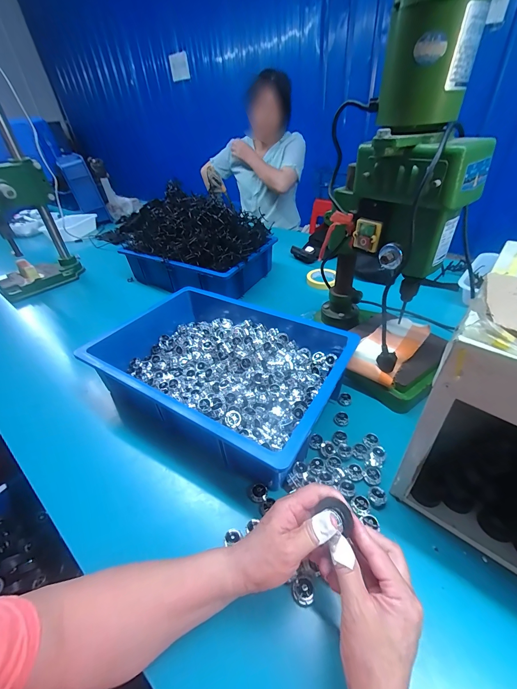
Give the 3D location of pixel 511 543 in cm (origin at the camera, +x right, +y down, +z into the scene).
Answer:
(31.0, 24.4, 35.1)

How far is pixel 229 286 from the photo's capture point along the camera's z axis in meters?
0.805

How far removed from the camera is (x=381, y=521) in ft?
1.240

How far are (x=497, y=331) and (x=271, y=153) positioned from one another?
5.081ft

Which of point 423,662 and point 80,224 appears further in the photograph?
point 80,224

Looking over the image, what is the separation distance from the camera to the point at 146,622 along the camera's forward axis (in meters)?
0.276

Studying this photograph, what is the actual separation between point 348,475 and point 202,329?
41.7 centimetres

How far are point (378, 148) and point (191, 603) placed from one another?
60.2 cm

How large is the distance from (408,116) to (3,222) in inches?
55.59

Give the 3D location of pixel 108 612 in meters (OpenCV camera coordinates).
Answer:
(-0.146, 0.260, 0.278)

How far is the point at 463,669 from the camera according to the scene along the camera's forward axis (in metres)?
0.282

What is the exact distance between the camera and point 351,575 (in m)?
0.266

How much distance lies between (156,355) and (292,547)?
1.586 feet

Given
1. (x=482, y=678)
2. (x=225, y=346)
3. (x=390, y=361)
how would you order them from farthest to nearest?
(x=225, y=346) > (x=390, y=361) > (x=482, y=678)

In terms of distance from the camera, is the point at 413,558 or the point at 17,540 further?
the point at 17,540

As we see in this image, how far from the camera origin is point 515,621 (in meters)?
0.308

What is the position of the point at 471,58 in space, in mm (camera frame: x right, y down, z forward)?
(271, -365, 366)

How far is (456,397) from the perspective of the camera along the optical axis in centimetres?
27.7

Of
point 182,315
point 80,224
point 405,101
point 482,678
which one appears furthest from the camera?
point 80,224

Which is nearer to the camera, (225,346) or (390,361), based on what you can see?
(390,361)

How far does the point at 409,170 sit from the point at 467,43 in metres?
0.141

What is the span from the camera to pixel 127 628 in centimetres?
27.2

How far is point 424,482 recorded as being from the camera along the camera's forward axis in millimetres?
382
